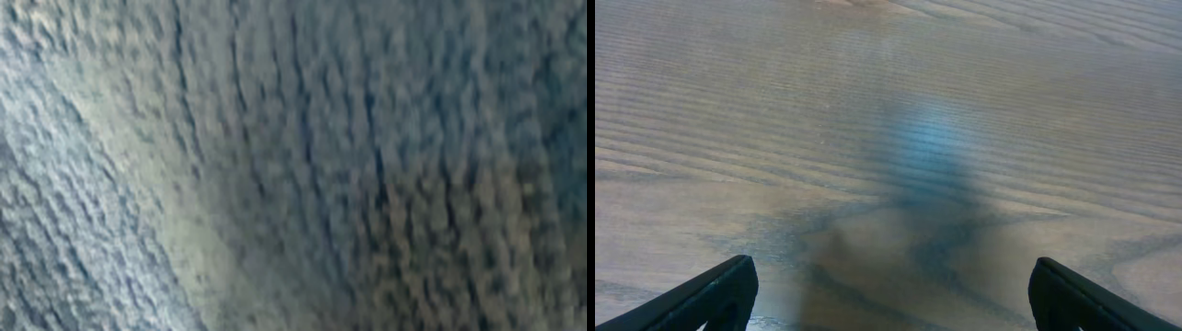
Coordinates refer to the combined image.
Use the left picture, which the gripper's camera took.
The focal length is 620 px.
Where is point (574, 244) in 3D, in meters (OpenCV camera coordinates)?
(0.048, 0.013, 0.102)

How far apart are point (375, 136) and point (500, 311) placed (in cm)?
3.7

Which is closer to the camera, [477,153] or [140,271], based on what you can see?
[477,153]

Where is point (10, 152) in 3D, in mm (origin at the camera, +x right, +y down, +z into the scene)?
(-50, -2, 116)

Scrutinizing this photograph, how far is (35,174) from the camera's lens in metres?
0.12

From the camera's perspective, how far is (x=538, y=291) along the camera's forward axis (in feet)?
0.33

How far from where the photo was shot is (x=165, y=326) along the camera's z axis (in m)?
0.12

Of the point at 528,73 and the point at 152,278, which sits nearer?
the point at 528,73

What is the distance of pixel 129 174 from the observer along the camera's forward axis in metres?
0.11

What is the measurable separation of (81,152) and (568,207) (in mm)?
85

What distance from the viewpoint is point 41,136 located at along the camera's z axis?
114mm

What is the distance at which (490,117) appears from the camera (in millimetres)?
97

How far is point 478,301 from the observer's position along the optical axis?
0.10 m

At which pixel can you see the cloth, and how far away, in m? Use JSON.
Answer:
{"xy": [217, 147], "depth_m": 0.109}

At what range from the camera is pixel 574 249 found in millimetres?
102

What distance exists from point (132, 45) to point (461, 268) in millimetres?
66

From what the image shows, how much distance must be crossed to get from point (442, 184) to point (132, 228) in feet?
0.19
